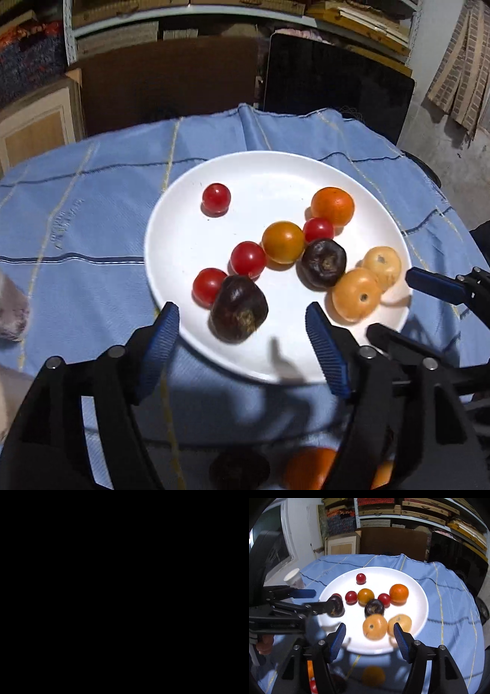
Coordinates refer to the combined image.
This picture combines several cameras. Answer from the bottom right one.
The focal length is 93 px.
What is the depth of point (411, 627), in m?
0.142
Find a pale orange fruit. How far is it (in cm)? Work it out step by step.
Location: (374, 629)
Opposite edges: (362, 627), (387, 627)
Apparent size = 387 - 362 = 25 px
Physical size ≈ 4.3 cm
Distance from the camera = focal length · physical size / apparent size = 93 · 4.3 / 25 = 16.0 cm
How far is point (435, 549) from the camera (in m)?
0.704
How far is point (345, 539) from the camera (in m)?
1.051
